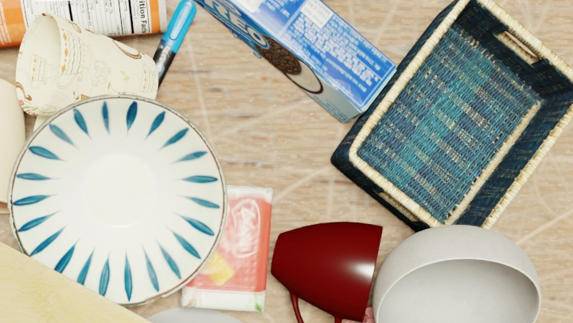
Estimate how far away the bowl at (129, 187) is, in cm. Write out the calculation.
Edges: (8, 200), (225, 200)
Real span ≈ 18.6 cm
Span in the image = 225 − 8 = 217 px
Focal length ≈ 730 px
Distance = focal length × real span ÷ span in the image = 730 × 18.6 ÷ 217 = 62.6 cm
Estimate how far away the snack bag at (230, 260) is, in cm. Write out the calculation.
Edges: (228, 185), (228, 310)
Real span ≈ 11.3 cm
Span in the image = 310 − 185 = 125 px
Distance = focal length × real span ÷ span in the image = 730 × 11.3 ÷ 125 = 66.0 cm
